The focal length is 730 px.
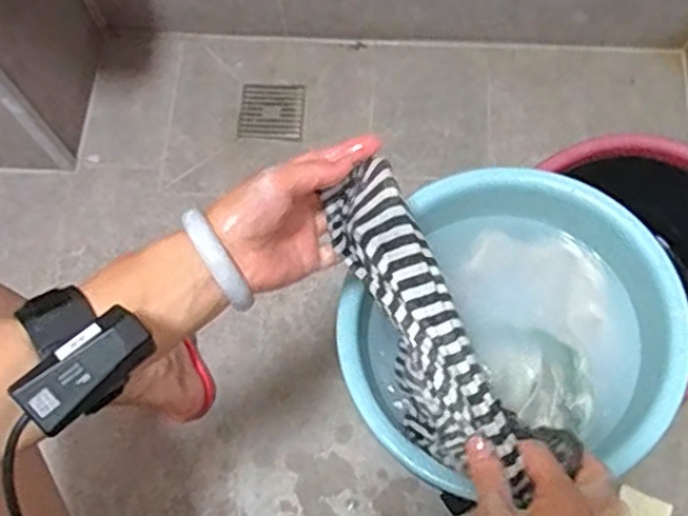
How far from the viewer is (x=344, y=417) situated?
91.5 centimetres

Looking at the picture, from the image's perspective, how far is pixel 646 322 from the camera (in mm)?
610

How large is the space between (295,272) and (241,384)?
490 mm

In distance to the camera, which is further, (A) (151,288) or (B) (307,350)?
(B) (307,350)

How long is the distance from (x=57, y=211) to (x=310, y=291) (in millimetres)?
384

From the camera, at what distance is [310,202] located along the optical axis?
1.718ft

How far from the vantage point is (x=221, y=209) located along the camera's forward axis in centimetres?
45.7

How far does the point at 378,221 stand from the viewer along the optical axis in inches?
20.11

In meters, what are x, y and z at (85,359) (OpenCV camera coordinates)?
(-0.132, 0.052, 0.376)

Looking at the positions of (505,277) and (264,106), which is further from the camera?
(264,106)

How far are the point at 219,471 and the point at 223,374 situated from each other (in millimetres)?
123

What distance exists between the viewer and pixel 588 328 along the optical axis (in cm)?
65.0

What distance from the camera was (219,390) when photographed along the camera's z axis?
3.110 ft

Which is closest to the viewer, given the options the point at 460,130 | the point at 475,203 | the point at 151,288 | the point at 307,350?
the point at 151,288

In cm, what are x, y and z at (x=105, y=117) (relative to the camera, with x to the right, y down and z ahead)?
(-35.4, -20.9, 110.0)

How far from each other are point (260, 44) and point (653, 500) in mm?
841

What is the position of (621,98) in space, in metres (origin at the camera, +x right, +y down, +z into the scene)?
(0.406, -0.233, 1.056)

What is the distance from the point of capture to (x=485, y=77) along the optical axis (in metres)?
1.096

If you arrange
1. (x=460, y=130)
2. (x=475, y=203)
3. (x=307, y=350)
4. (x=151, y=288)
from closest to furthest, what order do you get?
(x=151, y=288)
(x=475, y=203)
(x=307, y=350)
(x=460, y=130)

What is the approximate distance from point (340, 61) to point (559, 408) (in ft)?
2.239

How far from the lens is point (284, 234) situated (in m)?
0.500

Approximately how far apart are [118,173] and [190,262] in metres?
0.690
